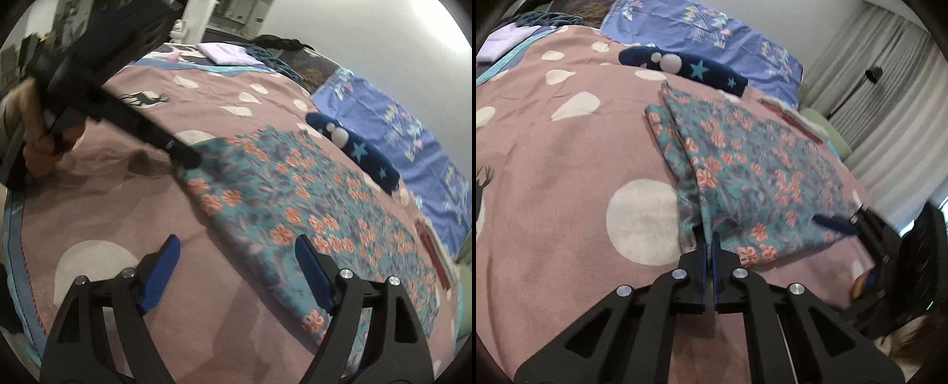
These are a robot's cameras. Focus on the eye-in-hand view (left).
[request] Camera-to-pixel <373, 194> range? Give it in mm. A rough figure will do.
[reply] 293 mm
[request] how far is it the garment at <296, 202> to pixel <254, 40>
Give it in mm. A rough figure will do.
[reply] 1728 mm
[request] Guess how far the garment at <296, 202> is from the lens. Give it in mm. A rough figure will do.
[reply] 189 mm
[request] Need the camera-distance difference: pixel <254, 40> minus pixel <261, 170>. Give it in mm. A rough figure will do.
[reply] 1020 mm
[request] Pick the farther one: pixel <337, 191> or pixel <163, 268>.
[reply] Pixel <337, 191>
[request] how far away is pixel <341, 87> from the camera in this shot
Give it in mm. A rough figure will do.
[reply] 908 mm
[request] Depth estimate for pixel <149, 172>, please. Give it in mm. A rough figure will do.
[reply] 160 mm
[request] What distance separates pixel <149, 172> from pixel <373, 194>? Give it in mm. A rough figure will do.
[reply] 384 mm
